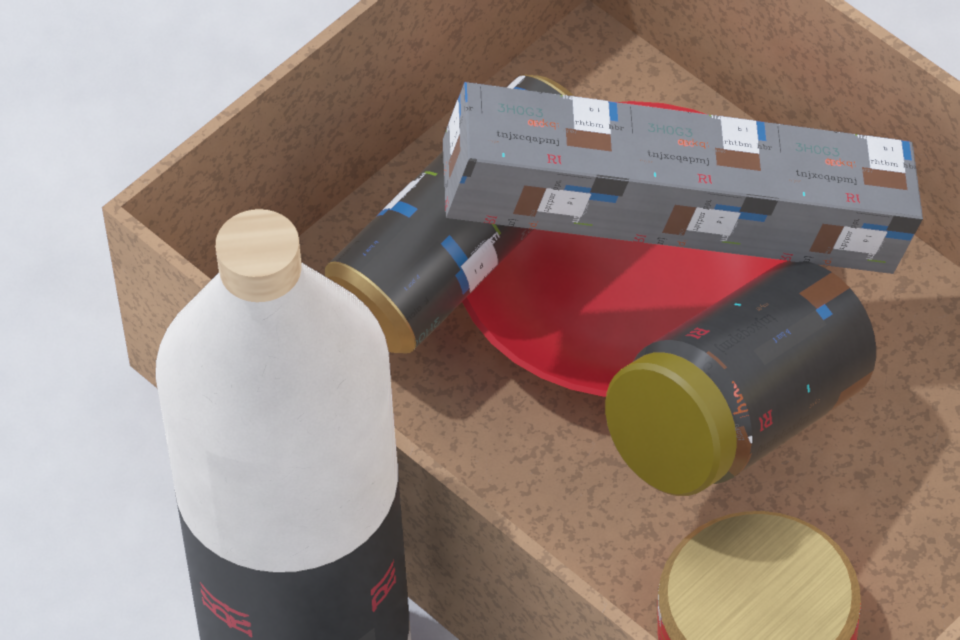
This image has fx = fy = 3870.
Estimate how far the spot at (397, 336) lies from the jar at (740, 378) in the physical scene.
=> ~0.17 m.
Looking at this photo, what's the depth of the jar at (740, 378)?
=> ~1.59 m.
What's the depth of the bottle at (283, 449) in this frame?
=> ~1.43 m.
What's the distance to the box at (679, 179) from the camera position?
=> ~1.62 m.
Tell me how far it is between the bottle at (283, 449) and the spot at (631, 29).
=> ~0.47 m.
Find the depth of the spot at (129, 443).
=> ~1.72 m.
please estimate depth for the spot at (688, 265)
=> ~1.76 m.
